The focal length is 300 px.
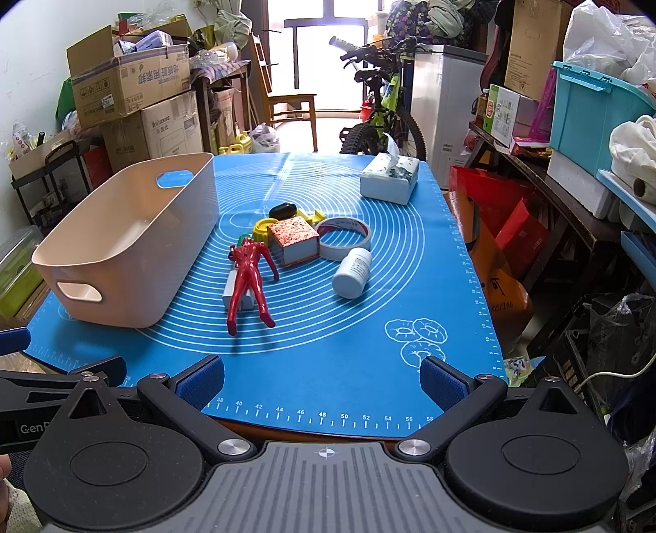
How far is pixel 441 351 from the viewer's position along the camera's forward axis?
0.299 meters

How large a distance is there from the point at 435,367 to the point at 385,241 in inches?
13.34

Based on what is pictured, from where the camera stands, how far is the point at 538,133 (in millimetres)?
708

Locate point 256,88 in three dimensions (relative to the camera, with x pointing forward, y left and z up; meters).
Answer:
(1.724, 0.466, 1.364)

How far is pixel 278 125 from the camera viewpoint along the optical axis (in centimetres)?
234.9

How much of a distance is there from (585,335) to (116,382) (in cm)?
76.7

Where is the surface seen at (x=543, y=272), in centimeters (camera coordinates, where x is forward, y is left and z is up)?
(67.3, -58.9, 4.6)

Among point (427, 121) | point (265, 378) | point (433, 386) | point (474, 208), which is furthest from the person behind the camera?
point (427, 121)

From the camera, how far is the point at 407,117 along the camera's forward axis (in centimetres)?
131.5

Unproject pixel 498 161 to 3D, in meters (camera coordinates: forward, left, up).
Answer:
(1.104, -0.758, 0.558)

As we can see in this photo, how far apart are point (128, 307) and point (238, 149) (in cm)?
148.7

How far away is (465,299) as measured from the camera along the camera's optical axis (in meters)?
0.352

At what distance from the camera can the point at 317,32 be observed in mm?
2242

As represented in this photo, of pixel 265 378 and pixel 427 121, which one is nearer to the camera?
pixel 265 378

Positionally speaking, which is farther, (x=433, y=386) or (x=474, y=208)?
(x=474, y=208)

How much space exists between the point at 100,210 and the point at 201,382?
1.478ft

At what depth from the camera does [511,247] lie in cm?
82.3

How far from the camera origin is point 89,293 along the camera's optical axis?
1.165ft

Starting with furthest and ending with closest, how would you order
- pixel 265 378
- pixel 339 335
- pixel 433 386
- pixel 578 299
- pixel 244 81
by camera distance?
1. pixel 244 81
2. pixel 578 299
3. pixel 339 335
4. pixel 265 378
5. pixel 433 386

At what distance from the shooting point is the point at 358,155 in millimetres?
706

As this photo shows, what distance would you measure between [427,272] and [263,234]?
229 millimetres

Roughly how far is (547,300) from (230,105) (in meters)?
1.838

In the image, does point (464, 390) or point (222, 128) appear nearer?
point (464, 390)
